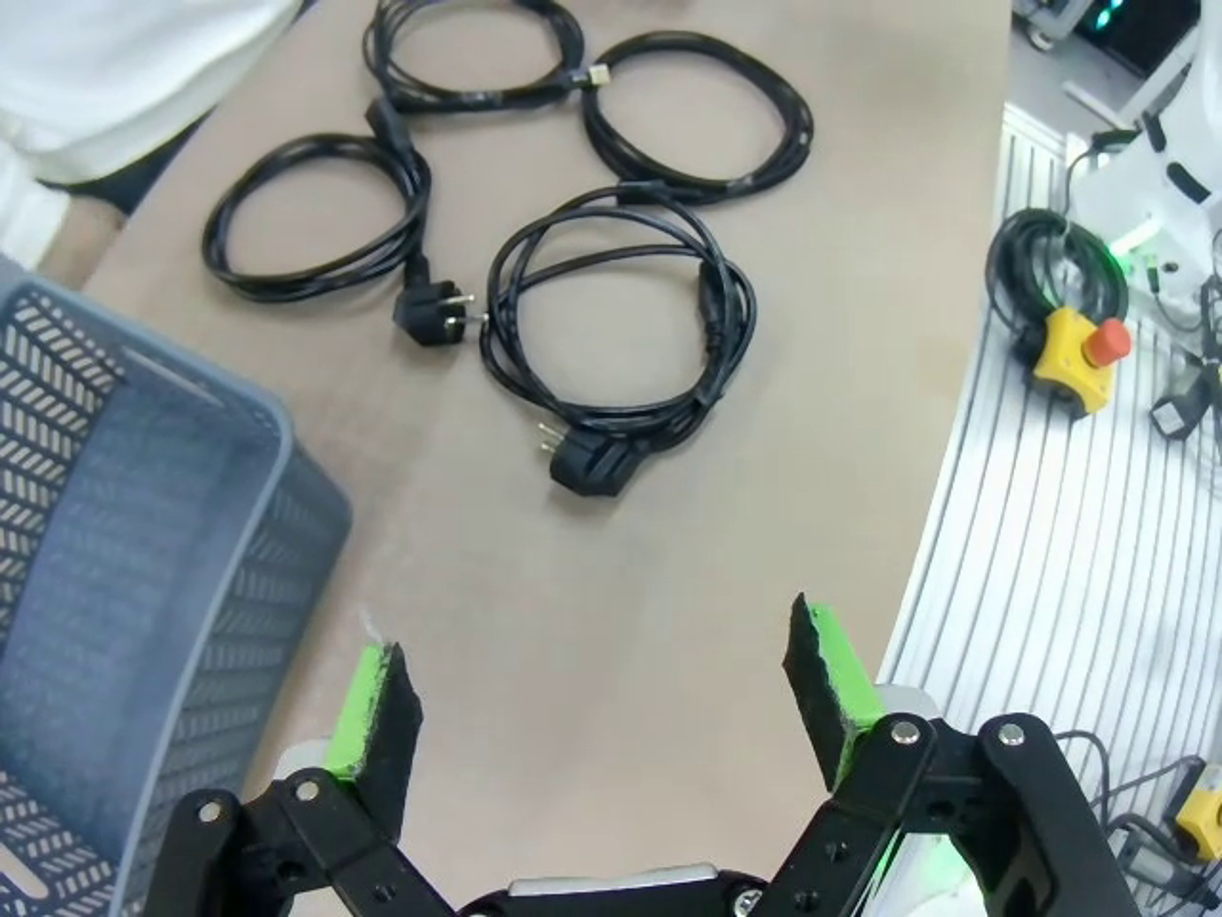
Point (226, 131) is 0.000 m above the work surface.
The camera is 0.373 m above the work surface.
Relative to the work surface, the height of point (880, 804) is 0.288 m.
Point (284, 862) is 0.271 m above the work surface.
